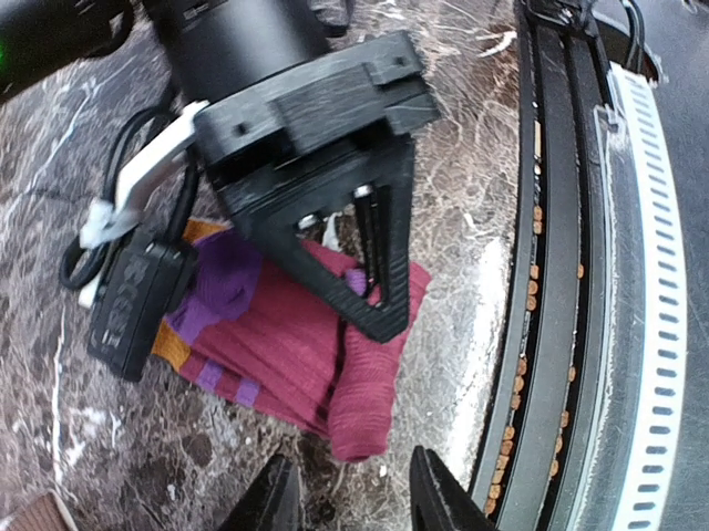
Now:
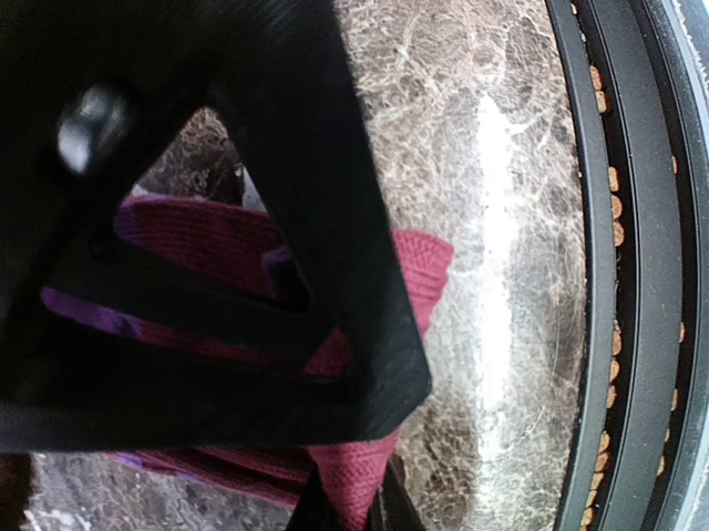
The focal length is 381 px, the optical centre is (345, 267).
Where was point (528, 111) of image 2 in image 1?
[489, 225]
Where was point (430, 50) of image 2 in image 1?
[443, 181]
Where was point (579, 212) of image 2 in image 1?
[507, 283]
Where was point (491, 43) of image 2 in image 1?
[478, 184]
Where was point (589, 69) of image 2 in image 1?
[534, 208]
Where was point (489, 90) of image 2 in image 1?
[470, 209]
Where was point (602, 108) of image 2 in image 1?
[537, 231]
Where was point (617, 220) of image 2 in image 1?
[533, 295]
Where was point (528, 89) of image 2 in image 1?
[492, 213]
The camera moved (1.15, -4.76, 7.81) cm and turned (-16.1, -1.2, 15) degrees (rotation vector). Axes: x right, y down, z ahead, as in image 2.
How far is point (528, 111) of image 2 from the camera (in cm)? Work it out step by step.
In image 1: (489, 225)
Lens distortion: too large to triangulate
Estimated depth ≈ 9.7 cm
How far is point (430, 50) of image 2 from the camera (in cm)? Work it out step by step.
In image 1: (443, 181)
Lens distortion: too large to triangulate
Estimated depth ≈ 10.0 cm
